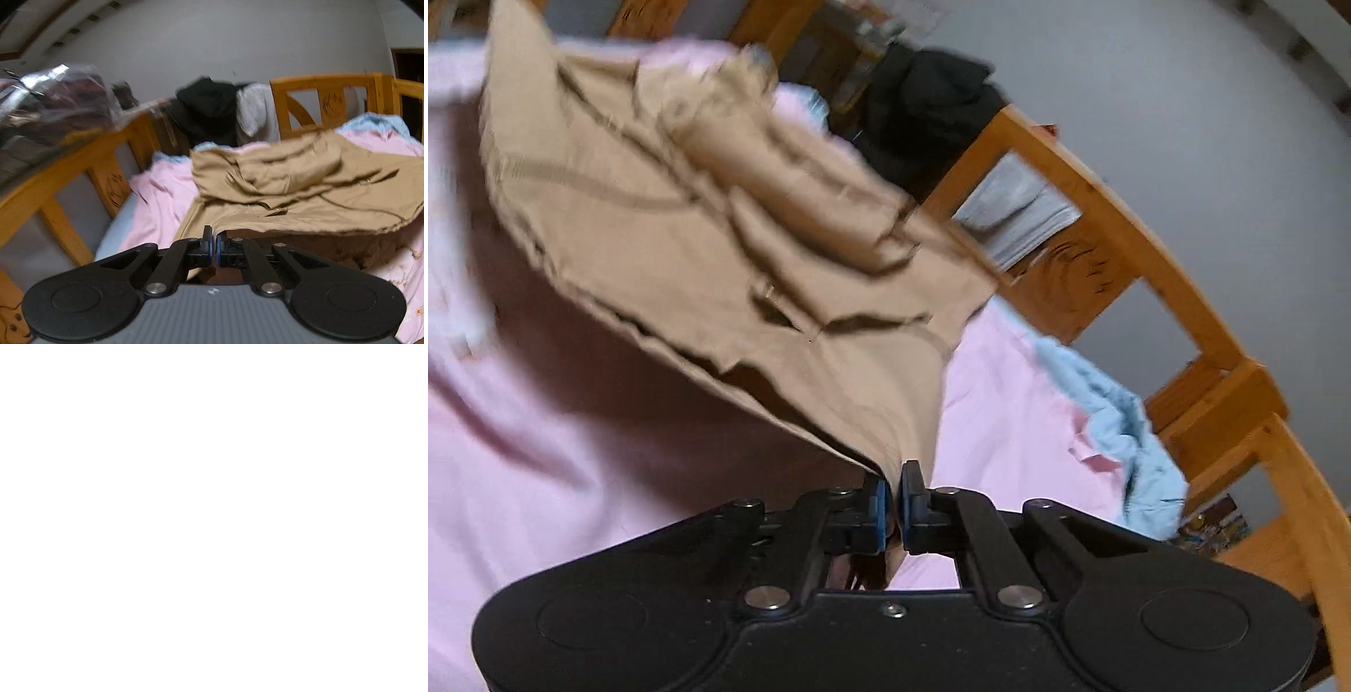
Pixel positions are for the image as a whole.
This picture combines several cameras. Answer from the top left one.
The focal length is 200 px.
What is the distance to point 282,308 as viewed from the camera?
0.048 metres

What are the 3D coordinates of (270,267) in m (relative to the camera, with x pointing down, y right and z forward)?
(0.034, 0.023, 0.073)

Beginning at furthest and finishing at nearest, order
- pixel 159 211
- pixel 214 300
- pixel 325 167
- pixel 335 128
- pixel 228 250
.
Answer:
pixel 335 128
pixel 159 211
pixel 325 167
pixel 228 250
pixel 214 300

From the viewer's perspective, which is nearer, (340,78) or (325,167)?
(325,167)

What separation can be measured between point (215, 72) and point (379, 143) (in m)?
1.970

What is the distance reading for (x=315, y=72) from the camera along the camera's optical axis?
1896 millimetres

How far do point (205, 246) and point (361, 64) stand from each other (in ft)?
9.967

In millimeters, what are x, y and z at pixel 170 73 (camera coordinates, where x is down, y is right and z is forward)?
(-1312, -525, 2032)

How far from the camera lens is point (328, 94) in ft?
2.048

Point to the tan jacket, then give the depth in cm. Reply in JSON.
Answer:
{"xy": [291, 185], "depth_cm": 38.6}

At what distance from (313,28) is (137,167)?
2.548 metres

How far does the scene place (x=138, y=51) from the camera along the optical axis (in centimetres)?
188.4

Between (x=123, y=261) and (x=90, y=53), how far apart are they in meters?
3.014

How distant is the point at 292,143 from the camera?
1.655ft

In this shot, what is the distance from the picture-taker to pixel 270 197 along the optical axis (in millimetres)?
402

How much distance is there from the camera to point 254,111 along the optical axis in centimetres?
104.1

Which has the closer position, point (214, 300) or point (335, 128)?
point (214, 300)

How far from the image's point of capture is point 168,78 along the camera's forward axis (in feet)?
6.763
